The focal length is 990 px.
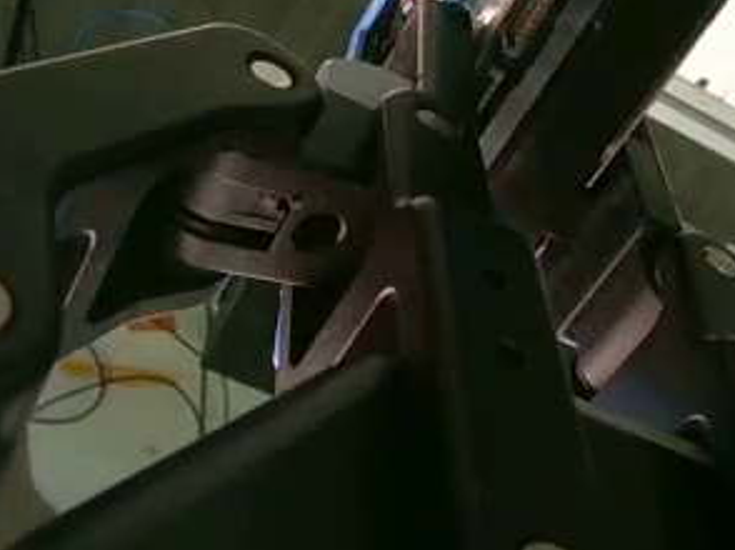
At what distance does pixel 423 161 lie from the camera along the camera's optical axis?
10.9 cm

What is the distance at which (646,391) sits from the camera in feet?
0.387

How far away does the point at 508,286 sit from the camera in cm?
9.5

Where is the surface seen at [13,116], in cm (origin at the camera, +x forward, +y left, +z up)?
(9.0, 3.1, 1.4)

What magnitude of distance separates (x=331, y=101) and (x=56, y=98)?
3.5cm

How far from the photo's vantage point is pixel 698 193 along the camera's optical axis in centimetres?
168.4

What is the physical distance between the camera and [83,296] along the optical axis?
0.098 m

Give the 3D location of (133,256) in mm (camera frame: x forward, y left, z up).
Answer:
(106, 24, 2)

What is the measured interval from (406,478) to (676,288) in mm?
55

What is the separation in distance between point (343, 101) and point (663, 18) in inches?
1.76

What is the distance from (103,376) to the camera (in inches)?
73.99

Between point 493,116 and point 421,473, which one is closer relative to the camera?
point 421,473

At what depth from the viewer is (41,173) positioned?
86 millimetres

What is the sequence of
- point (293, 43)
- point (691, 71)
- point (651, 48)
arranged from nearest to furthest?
point (651, 48), point (691, 71), point (293, 43)

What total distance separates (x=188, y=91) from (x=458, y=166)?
0.031 meters

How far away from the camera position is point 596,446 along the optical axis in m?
0.091

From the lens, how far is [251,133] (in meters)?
0.105

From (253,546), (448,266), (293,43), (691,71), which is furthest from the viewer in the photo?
(293,43)

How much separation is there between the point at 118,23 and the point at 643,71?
5.219 feet

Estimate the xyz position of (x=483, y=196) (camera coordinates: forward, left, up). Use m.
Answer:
(0.108, -0.013, 0.009)

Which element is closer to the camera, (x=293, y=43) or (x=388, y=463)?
(x=388, y=463)

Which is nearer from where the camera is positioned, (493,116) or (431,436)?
(431,436)
